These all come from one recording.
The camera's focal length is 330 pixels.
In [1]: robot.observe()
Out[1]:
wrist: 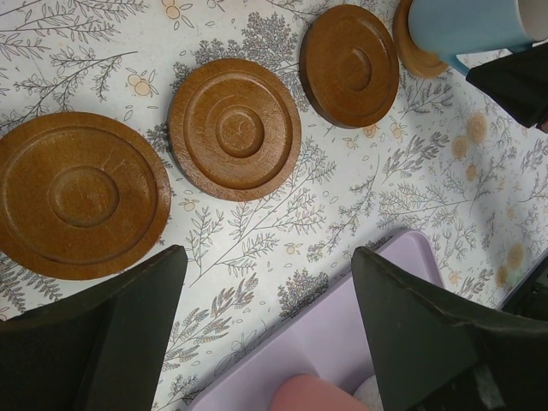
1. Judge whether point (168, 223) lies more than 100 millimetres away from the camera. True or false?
True
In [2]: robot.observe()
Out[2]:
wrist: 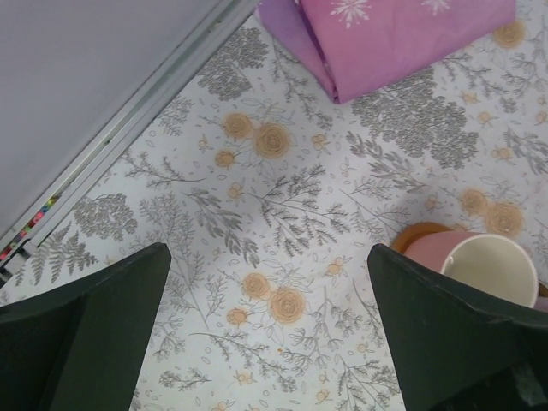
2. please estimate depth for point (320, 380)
363 millimetres
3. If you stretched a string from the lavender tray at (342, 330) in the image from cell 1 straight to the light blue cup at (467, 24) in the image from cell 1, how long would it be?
300 millimetres
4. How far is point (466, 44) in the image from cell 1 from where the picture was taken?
298 millimetres
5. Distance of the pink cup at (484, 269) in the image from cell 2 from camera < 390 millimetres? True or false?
True
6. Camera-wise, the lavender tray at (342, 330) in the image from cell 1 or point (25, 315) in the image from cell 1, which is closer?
Point (25, 315) in the image from cell 1
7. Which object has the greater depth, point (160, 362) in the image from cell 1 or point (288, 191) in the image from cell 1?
Point (288, 191) in the image from cell 1
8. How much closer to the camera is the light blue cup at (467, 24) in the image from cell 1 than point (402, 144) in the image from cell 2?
91 millimetres
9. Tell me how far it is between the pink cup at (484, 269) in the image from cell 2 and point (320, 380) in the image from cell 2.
204 millimetres
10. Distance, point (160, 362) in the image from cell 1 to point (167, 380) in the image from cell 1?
168 millimetres
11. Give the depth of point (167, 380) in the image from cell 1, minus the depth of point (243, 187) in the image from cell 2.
-105 millimetres
